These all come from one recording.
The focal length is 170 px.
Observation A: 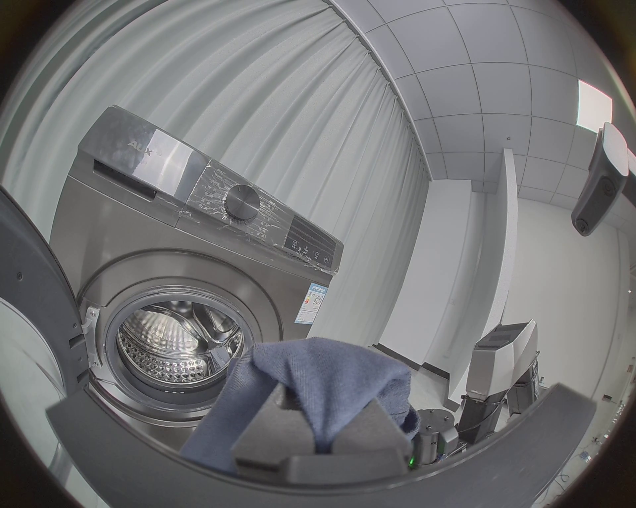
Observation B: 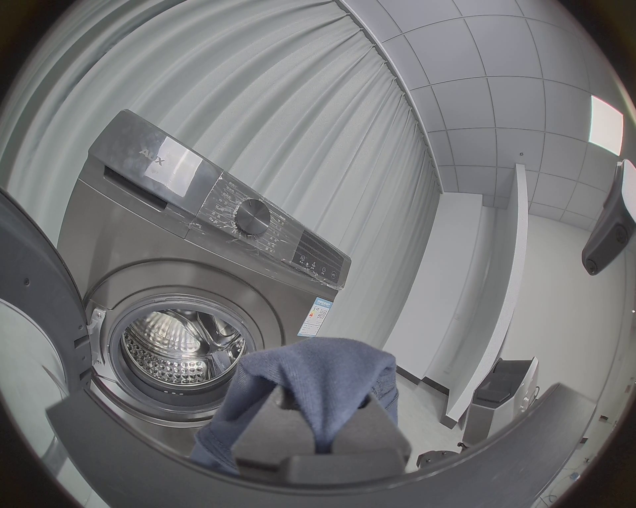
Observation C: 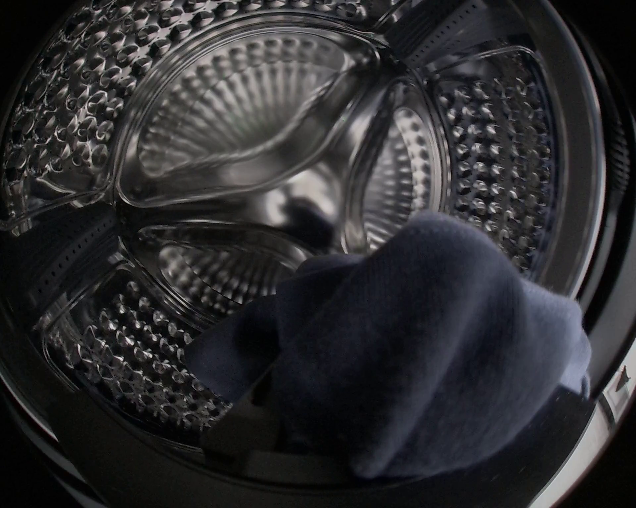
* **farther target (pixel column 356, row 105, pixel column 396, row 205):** pixel column 396, row 205
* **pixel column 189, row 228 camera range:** 0.2 m
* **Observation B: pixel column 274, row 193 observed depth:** 0.8 m
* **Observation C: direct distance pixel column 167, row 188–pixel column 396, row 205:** 0.3 m
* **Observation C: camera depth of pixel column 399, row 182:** 0.2 m
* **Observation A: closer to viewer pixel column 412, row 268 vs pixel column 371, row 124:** pixel column 371, row 124
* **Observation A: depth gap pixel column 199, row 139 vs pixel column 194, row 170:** 0.3 m
